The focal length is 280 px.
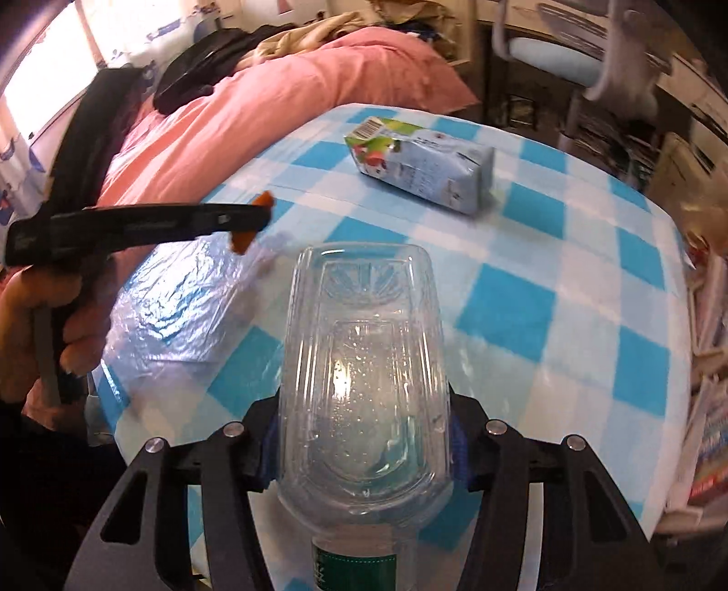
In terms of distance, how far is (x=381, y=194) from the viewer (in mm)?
234

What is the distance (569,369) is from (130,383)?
0.316 meters

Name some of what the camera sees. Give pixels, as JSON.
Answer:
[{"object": "clear plastic bottle", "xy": [365, 356]}]

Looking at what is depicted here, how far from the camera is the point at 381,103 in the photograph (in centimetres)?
43.2

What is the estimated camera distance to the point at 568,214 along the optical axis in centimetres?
19.3

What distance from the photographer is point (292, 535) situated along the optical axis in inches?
4.03

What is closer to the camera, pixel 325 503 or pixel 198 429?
pixel 325 503

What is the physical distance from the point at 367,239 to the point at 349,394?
0.135 meters

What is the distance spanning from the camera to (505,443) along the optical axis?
0.065 m

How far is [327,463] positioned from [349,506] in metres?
0.017

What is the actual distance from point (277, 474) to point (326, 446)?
0.067 feet

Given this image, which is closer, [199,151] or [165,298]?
[165,298]

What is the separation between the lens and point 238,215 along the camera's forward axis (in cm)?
17.3

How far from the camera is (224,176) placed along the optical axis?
29.7cm

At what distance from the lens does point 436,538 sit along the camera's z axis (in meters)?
0.095

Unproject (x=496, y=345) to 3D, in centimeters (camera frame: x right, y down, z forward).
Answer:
(7.6, 2.8, 14.7)

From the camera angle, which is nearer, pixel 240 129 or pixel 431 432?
pixel 431 432

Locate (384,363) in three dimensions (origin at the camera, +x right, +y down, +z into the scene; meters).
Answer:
(0.007, 0.025, 0.102)
